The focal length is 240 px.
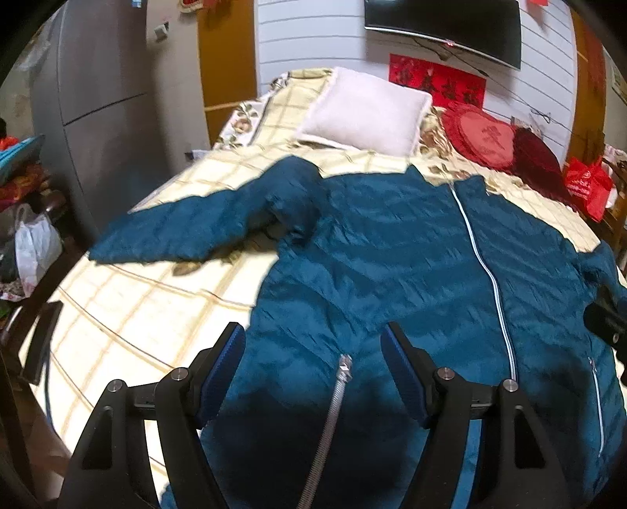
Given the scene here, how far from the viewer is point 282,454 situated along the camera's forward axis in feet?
0.41

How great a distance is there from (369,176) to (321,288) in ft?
0.93

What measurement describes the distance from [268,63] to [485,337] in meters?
1.30

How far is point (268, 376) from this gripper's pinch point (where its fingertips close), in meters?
0.08

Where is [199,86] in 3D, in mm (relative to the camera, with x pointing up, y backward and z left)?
(981, -965, 636)

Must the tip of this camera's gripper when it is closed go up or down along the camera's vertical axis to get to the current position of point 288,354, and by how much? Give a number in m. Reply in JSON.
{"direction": "down", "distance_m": 0.040}

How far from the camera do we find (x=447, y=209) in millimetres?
363

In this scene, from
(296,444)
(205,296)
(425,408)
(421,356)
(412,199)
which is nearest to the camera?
(425,408)

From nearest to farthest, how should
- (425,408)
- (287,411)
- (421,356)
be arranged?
1. (425,408)
2. (421,356)
3. (287,411)

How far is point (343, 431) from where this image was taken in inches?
5.51

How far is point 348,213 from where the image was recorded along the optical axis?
340mm

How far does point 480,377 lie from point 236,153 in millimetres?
697

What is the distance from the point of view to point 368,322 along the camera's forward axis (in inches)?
8.28

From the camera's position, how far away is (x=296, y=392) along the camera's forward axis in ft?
0.54

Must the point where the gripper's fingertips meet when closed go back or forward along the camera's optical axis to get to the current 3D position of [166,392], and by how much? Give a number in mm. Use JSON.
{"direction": "back", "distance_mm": 71}

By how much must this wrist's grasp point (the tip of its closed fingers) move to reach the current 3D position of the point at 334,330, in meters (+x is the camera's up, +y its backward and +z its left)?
(-0.024, -0.073, -0.018)

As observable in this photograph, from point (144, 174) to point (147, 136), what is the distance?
0.679 feet

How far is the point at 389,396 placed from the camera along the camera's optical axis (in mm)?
156

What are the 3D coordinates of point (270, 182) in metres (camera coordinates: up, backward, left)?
(0.099, -0.282, 0.053)

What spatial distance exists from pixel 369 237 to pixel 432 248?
86 mm

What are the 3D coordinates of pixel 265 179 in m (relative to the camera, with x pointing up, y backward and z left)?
(0.112, -0.305, 0.065)

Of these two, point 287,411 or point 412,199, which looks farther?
point 412,199

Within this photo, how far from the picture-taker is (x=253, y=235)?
325 millimetres

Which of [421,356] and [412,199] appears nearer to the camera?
[421,356]

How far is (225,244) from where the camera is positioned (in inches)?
11.30

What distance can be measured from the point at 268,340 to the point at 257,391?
46 mm

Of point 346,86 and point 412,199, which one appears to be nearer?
point 412,199
